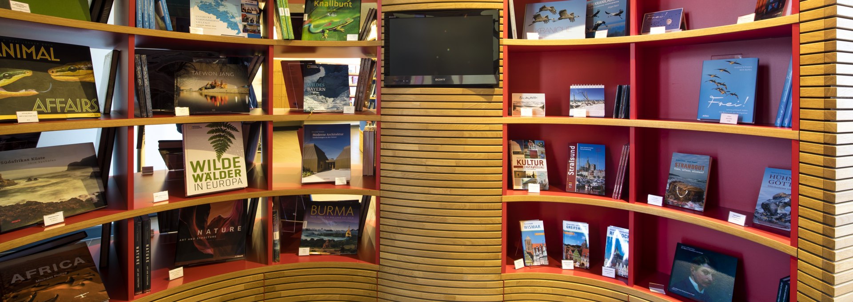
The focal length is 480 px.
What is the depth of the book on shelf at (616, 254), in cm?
305.7
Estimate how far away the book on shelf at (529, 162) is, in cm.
323.4
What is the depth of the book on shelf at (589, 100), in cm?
308.4
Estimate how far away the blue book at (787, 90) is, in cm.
226.0
